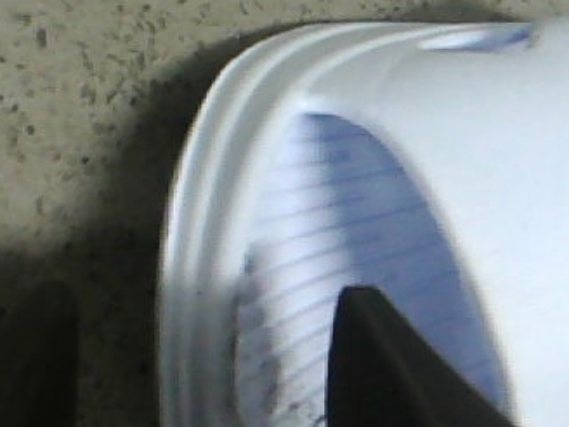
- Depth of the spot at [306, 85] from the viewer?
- approx. 14.7 centimetres
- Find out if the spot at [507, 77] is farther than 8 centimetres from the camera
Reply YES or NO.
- YES
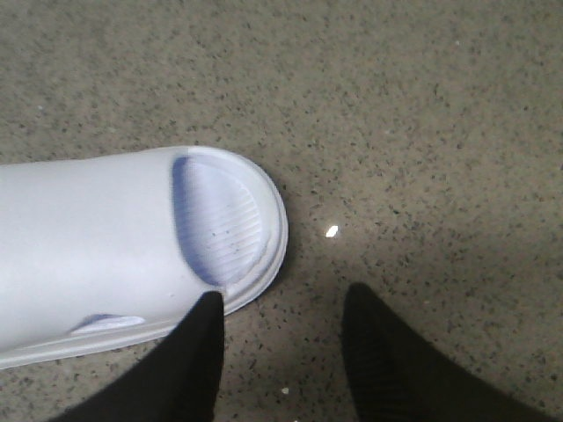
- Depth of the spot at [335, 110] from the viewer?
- approx. 25.8 centimetres
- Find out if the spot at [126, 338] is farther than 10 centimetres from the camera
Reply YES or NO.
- YES
